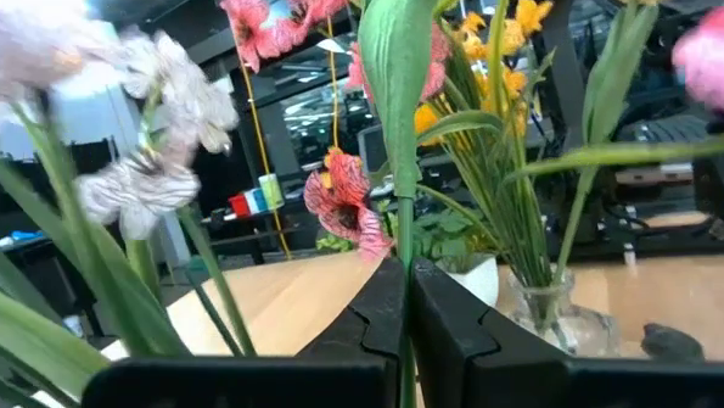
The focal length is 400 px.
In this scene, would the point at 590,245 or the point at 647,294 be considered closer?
the point at 647,294

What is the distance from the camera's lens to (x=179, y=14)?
3.504 meters

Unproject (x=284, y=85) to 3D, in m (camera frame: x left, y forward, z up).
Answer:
(0.723, 3.647, 1.091)

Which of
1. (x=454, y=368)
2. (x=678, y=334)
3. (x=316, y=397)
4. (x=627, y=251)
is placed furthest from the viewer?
(x=627, y=251)

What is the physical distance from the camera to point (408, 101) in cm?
10.1

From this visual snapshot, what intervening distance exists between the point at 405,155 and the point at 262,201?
2.488 metres

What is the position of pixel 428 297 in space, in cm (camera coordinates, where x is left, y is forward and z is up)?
(-1.4, 8.0, -1.9)

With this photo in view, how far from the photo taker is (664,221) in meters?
0.597

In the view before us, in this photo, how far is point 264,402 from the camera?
0.118 ft

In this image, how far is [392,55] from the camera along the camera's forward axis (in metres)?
0.102

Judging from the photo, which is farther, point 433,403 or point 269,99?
point 269,99

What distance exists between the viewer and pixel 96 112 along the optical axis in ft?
11.128

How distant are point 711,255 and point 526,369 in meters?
0.631

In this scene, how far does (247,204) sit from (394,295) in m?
2.544

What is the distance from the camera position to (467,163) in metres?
0.248

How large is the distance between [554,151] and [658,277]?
0.205 m

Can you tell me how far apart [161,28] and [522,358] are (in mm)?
4289

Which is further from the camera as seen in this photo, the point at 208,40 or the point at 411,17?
the point at 208,40

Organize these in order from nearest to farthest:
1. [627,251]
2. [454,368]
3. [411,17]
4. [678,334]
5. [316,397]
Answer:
[316,397]
[454,368]
[411,17]
[678,334]
[627,251]

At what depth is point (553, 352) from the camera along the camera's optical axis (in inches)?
2.37

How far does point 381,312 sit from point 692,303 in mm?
493

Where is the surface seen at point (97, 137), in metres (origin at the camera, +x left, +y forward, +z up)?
(2.312, 3.395, 0.585)

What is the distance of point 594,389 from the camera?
3.5 centimetres
